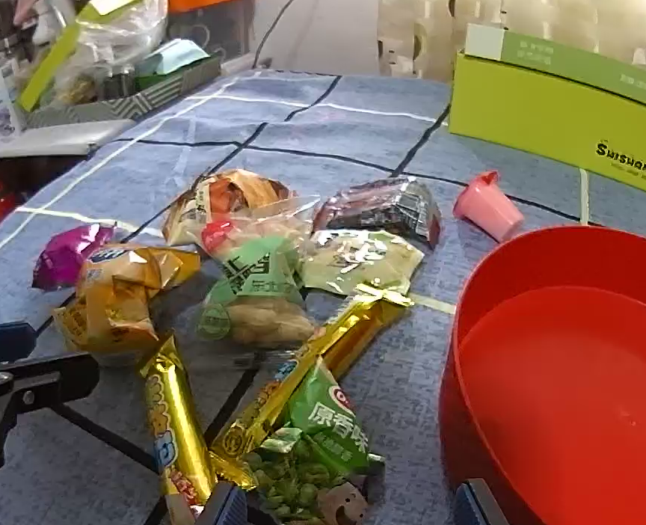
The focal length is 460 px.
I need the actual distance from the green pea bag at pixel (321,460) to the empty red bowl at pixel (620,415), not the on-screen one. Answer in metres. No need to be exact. It comes to 0.16 m.
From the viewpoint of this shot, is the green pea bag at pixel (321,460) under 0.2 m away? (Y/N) Y
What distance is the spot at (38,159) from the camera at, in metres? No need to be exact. 1.02 m or so.
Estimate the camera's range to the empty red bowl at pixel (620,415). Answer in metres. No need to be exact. The empty red bowl at pixel (620,415) sits about 0.19 m away.
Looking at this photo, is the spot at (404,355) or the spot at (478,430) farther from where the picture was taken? The spot at (404,355), by depth.
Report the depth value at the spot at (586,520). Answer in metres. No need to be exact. 0.15 m or so.
